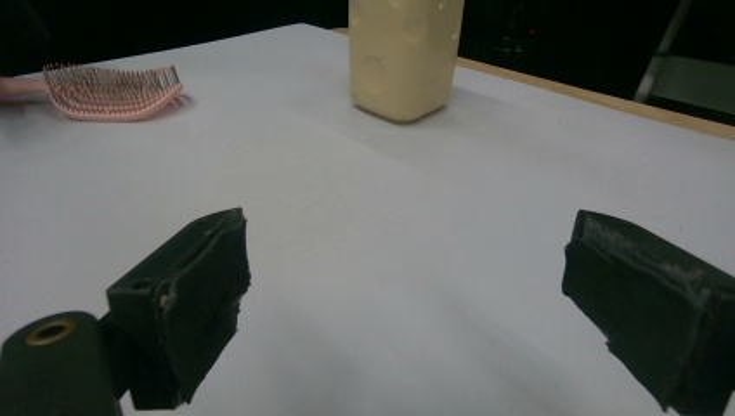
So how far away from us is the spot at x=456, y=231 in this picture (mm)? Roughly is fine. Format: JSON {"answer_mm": 235}
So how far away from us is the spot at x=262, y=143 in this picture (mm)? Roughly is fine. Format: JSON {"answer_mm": 323}
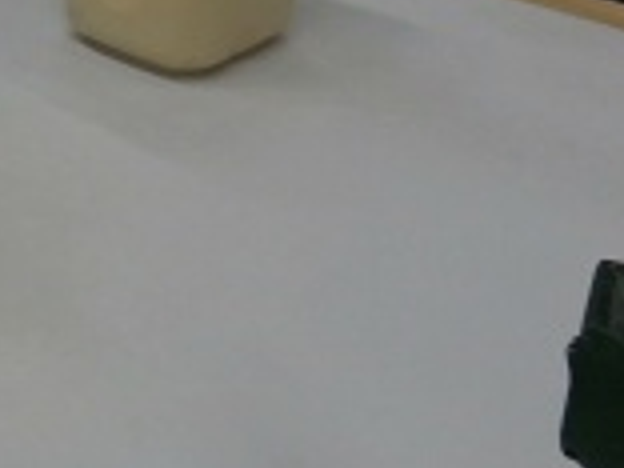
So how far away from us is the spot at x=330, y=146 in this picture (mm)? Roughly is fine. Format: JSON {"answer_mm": 324}
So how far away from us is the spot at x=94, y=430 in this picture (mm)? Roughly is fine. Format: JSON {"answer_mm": 199}
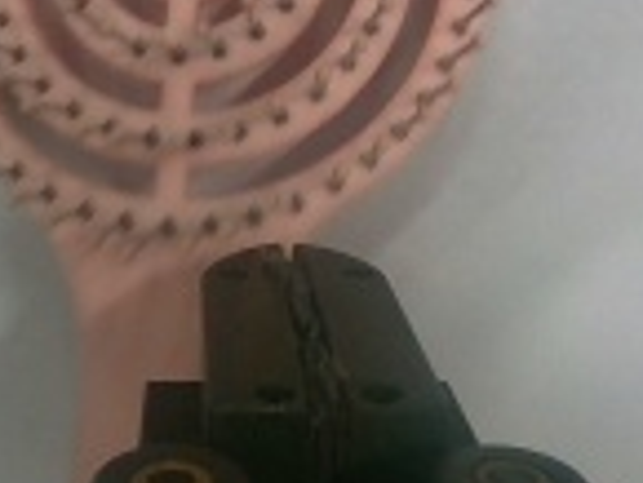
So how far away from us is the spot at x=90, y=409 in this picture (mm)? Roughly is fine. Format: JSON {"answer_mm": 110}
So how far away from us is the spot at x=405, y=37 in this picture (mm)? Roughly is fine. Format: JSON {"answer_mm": 123}
